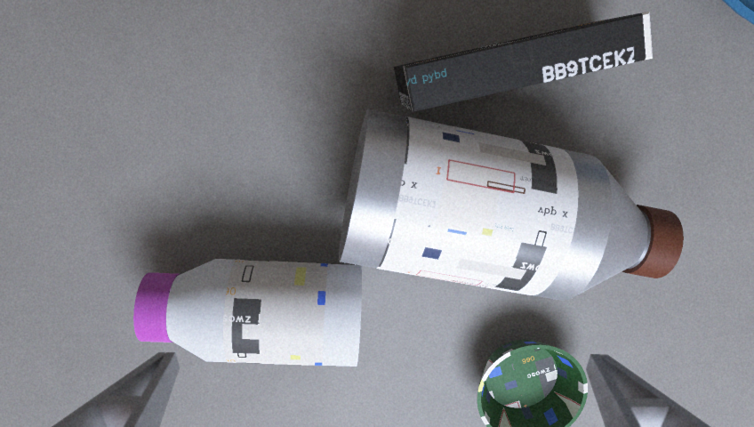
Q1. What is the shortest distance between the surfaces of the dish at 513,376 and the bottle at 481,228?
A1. 3.2 cm.

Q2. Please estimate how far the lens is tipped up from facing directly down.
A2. 16 deg.

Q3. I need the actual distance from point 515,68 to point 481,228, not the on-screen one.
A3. 6.0 cm.

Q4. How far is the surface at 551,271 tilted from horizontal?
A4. 22 deg.

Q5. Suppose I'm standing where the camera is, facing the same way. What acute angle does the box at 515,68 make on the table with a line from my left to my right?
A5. 12 deg.

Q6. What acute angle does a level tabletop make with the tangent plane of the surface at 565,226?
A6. 11 deg.

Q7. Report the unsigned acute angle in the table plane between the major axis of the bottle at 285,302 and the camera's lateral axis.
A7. 4 deg.

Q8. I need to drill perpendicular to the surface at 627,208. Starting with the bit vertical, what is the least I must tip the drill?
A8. 52 deg.

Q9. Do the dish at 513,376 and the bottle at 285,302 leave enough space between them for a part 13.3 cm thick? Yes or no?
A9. No.

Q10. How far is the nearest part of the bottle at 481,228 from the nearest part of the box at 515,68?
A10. 0.3 cm.

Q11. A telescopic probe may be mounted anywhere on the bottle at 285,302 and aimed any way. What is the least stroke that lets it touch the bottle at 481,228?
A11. 0.7 cm.

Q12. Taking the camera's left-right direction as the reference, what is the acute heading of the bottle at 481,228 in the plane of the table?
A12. 12 deg.

